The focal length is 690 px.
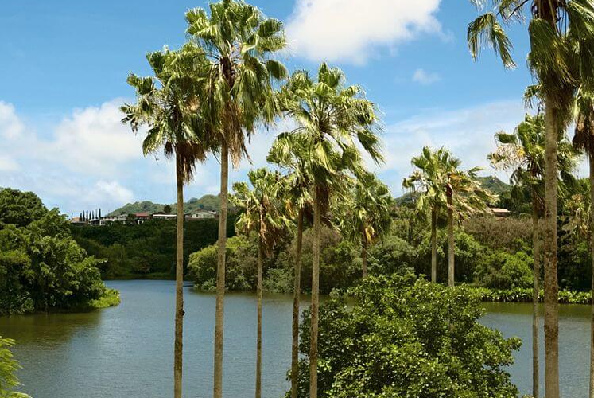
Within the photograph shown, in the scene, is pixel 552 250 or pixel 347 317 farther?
pixel 347 317

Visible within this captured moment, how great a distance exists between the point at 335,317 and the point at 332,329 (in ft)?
1.81

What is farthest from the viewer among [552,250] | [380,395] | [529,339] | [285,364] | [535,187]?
[529,339]

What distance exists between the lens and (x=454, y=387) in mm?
20913

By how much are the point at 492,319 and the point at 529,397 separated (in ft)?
160

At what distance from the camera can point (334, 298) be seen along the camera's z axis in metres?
25.8

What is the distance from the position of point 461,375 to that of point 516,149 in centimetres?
984

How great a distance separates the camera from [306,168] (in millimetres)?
23679

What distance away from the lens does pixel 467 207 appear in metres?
31.2

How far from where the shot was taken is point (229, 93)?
71.7 feet

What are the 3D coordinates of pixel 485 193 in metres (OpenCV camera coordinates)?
(8.32, -0.23, 31.91)

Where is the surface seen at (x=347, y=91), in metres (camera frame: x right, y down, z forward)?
(1.62, -3.51, 23.12)

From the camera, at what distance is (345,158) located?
2289 cm

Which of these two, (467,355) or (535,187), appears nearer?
(467,355)

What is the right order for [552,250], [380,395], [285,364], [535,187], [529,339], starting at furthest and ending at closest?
[529,339]
[285,364]
[535,187]
[380,395]
[552,250]

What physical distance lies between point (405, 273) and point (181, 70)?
10.8m

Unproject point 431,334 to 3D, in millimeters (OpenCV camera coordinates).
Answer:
(4416, 4505, 23318)

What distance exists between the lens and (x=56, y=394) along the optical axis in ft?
127

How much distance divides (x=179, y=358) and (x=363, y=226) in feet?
37.7

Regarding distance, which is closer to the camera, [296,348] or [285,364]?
[296,348]

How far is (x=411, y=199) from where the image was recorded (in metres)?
32.8

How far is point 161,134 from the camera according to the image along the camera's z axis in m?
22.5

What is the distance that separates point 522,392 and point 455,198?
14383 millimetres
